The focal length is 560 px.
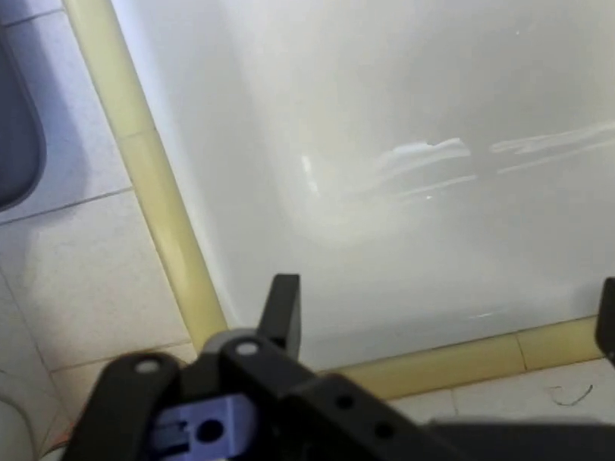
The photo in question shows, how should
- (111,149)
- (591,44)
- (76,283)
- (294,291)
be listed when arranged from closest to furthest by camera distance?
(294,291) < (111,149) < (76,283) < (591,44)

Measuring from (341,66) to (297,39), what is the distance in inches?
1.72

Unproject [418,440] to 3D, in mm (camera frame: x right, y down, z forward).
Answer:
(16, 31, 80)

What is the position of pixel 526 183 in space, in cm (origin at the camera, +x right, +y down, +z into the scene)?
(19.7, -4.2, 48.8)

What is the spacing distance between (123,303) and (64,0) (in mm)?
189

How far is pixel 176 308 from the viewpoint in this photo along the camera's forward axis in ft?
1.244

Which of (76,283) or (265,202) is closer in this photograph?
(76,283)

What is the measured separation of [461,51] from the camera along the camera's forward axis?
0.470m

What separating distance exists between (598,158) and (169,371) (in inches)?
18.63

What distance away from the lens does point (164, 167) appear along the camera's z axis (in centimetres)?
36.4

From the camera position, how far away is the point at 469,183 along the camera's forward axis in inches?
19.61

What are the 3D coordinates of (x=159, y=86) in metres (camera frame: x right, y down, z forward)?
(-0.094, -0.093, 0.365)

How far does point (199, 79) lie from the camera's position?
1.340ft

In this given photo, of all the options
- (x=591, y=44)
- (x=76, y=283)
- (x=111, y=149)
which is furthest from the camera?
(x=591, y=44)

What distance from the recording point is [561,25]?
0.455 meters

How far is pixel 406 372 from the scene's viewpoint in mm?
380

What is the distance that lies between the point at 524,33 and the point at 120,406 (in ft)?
1.523

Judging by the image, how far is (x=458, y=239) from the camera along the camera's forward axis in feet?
1.555

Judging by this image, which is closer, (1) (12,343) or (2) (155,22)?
(2) (155,22)

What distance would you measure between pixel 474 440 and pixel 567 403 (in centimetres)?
27.1

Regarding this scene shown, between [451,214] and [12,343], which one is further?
[451,214]

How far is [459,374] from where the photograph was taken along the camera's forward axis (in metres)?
0.369

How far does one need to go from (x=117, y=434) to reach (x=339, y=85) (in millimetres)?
433
